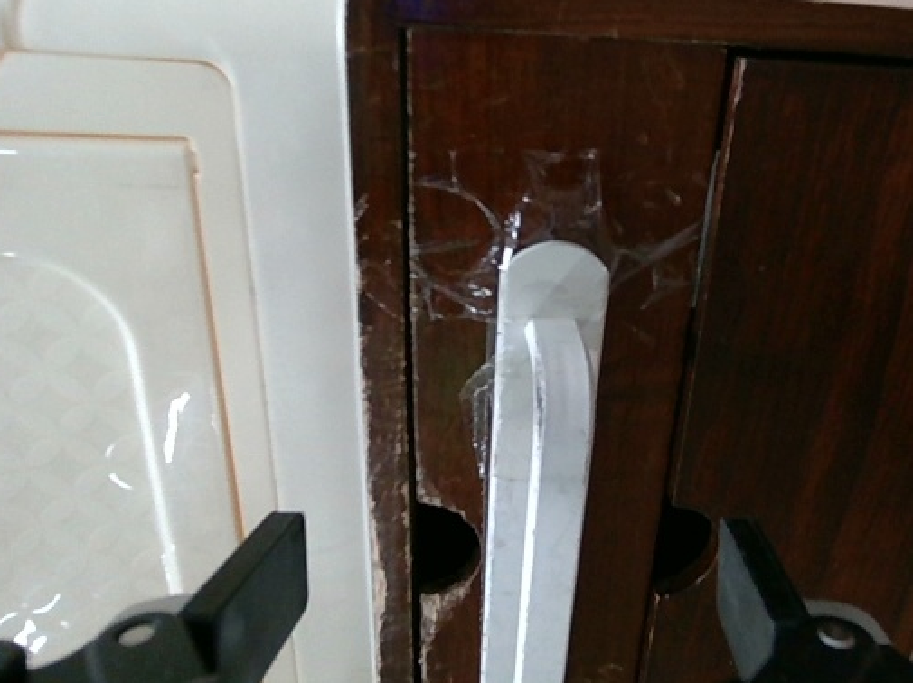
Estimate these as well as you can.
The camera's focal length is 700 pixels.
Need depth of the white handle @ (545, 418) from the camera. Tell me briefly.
Maybe 6.7 in.
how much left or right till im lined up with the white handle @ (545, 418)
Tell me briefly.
About 0.3 in right, I think.
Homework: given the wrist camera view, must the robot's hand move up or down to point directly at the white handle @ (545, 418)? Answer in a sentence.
Camera frame says up.
